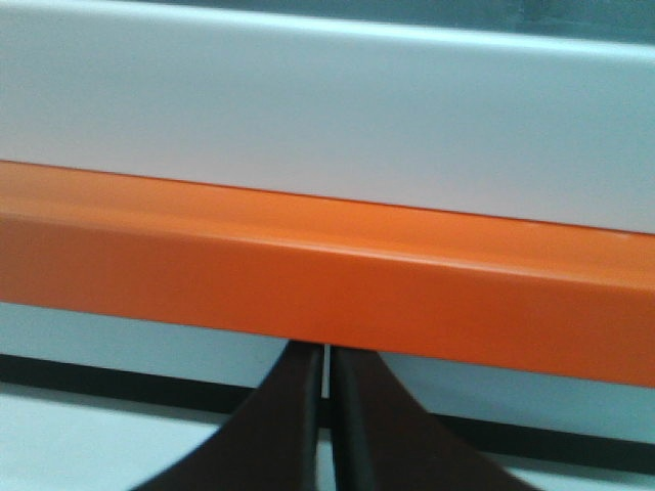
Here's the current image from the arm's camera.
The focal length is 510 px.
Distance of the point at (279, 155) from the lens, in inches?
4.1
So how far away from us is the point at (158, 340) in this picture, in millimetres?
138
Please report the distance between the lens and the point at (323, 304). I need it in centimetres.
9.6
